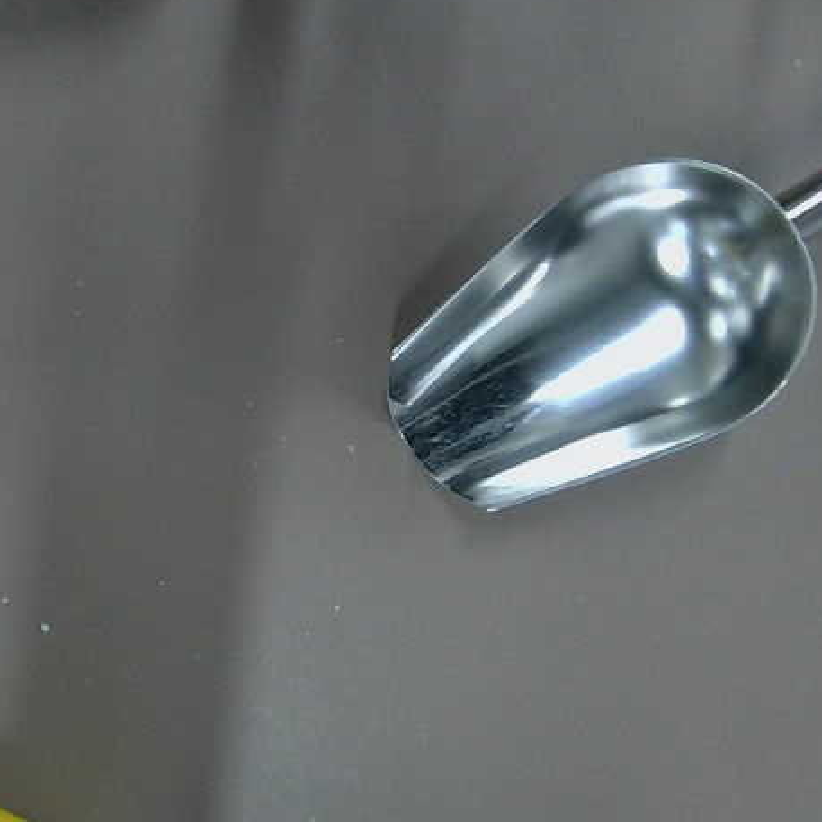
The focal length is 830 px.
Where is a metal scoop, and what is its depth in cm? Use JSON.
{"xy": [643, 317], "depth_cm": 29.5}
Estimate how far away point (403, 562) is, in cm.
32.5
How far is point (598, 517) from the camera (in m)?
0.321
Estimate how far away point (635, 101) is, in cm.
31.5
